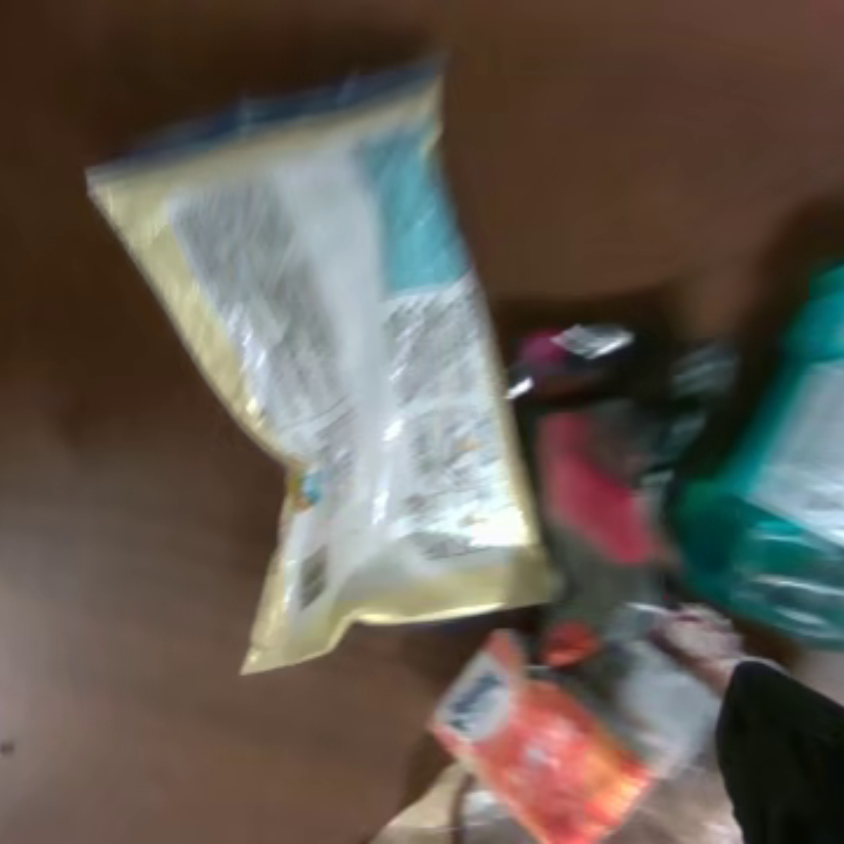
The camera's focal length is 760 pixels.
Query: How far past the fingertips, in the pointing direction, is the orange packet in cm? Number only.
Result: 14.3
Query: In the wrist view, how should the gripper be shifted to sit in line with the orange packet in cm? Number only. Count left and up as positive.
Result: -6.0, -15.5
